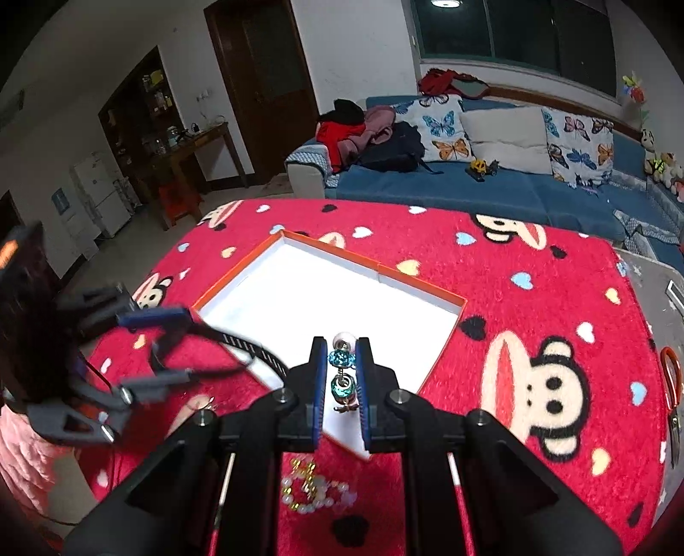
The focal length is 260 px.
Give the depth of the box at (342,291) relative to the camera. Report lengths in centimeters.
33.5

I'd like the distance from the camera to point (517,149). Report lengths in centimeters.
117.7

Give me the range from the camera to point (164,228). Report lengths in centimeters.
242.4

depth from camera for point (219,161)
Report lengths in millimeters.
2476

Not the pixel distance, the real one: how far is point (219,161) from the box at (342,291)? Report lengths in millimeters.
2869

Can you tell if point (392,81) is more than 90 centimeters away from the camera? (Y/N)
Y

